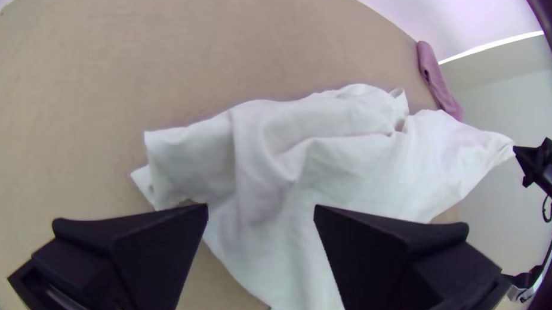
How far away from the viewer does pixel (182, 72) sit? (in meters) 0.153
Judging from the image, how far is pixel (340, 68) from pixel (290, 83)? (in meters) 0.088
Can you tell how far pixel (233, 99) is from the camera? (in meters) 0.172
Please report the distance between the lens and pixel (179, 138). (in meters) 0.111
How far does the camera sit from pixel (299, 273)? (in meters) 0.152
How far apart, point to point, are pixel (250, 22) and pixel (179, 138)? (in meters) 0.156
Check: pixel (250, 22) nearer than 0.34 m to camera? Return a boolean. True
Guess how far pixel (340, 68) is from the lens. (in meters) 0.241
